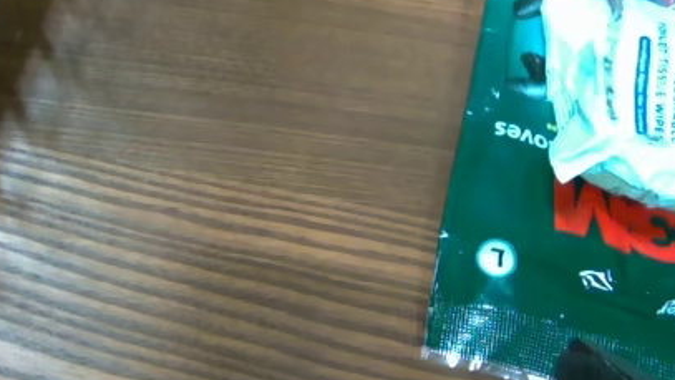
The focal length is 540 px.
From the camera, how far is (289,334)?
0.206m

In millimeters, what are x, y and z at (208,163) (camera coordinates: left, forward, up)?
(57, 232, 12)

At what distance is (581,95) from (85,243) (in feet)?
0.698

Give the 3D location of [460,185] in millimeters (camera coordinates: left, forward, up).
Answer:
(-53, 243, 2)

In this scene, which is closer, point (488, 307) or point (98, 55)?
point (488, 307)

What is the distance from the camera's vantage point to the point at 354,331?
8.34 inches

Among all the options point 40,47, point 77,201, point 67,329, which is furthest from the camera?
point 40,47

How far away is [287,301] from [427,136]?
0.104m

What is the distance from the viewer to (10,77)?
9.17 inches

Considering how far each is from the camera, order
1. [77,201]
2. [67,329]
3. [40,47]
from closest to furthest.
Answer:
[67,329], [77,201], [40,47]

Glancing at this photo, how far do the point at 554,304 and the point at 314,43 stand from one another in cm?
16.2

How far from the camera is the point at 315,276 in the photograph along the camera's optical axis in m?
0.219

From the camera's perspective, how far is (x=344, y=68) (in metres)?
0.269

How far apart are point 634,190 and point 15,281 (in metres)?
0.242

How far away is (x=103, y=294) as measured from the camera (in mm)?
199

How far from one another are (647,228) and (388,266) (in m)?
0.108

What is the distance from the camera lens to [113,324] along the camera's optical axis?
0.639ft

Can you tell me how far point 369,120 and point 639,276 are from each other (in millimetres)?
128

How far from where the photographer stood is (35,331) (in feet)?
0.618

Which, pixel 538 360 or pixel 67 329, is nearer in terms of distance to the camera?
pixel 67 329

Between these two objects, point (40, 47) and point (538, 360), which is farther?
point (40, 47)

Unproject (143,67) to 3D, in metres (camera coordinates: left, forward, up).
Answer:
(0.093, 0.248, 0.059)

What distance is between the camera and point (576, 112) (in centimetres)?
23.1
